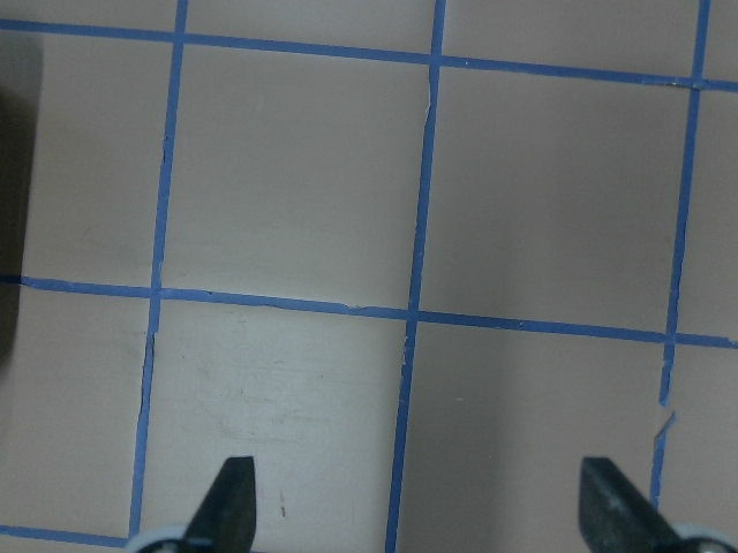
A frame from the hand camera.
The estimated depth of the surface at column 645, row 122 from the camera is fifty centimetres.
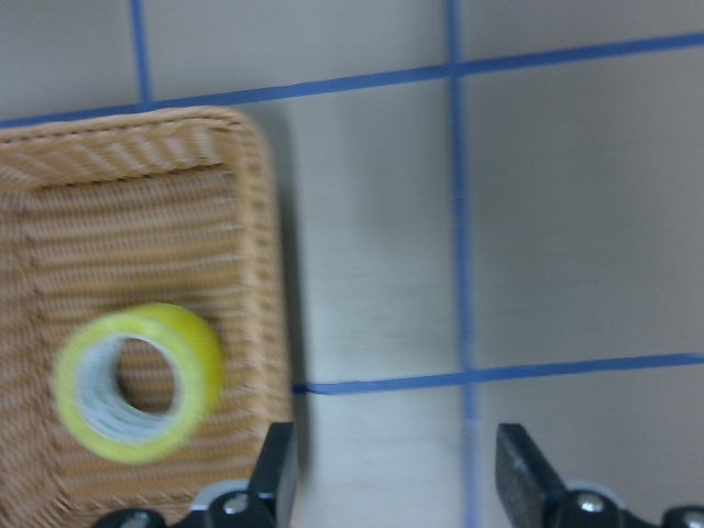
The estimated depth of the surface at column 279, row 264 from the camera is forty-one centimetres.
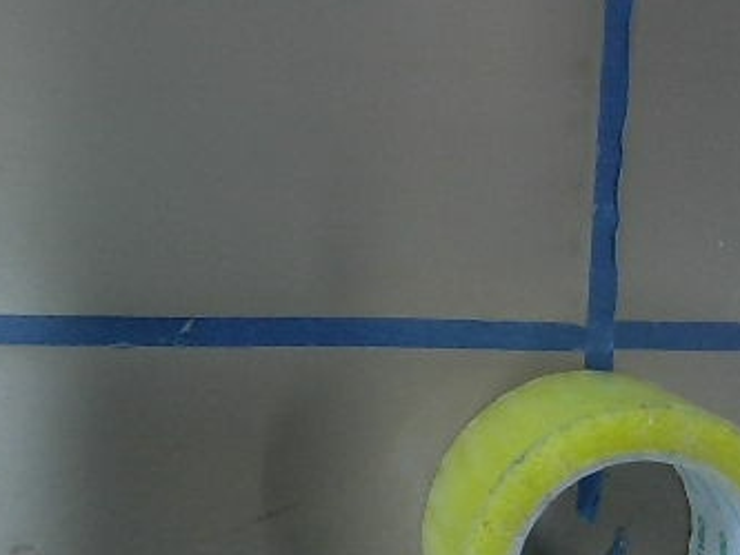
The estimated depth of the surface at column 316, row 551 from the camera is thirty-five centimetres.
